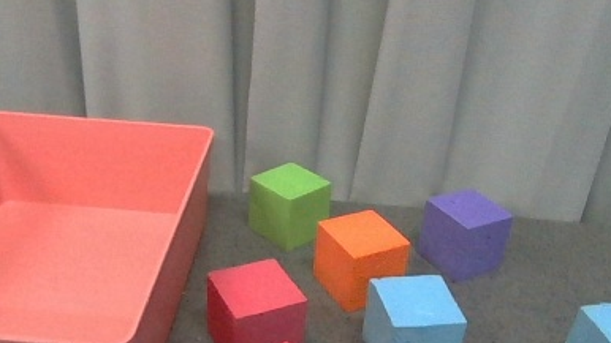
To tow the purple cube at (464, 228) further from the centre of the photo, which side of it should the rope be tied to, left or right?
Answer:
right
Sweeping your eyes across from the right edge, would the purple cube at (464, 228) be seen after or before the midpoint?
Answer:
before
